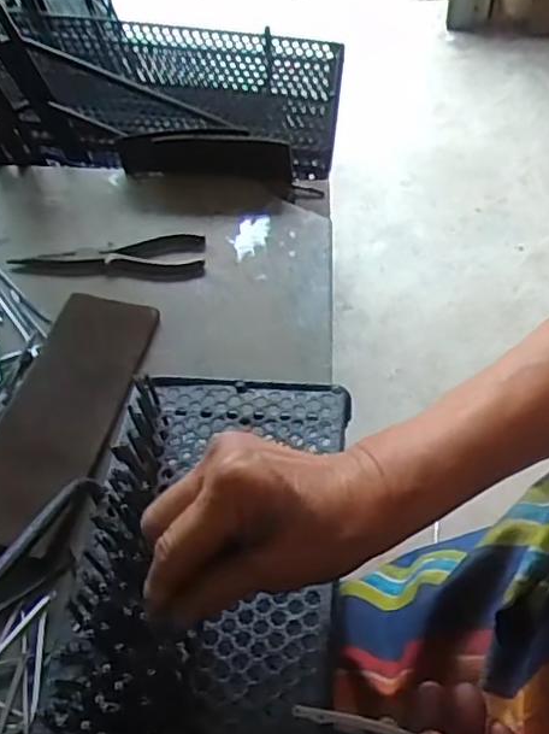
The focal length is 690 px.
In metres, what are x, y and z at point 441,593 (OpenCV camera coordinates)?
(0.103, 0.140, 0.422)

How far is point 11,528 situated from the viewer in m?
0.478

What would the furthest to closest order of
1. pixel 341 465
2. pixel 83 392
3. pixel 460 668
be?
pixel 83 392
pixel 460 668
pixel 341 465

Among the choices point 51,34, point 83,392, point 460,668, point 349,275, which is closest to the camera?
point 460,668

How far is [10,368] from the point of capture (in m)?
0.596

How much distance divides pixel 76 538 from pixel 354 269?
104.9 cm

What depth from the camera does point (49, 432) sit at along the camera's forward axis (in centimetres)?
54.1

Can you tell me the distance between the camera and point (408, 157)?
66.52 inches

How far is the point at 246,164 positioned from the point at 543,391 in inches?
19.82

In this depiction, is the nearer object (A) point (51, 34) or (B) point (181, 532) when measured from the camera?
(B) point (181, 532)

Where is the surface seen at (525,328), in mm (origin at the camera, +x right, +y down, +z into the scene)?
(470, -72, 1297)

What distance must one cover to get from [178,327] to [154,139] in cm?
24.6

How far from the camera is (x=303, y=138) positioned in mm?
823

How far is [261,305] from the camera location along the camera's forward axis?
635 millimetres

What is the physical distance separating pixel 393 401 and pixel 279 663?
0.891m

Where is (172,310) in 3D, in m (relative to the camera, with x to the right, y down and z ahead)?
(-0.092, -0.051, 0.634)

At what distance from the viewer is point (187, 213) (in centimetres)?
73.4

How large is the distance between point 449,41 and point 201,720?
216.8 cm

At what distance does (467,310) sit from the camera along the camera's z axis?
4.379ft

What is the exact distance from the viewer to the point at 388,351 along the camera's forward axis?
4.220ft

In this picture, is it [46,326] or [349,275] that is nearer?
[46,326]
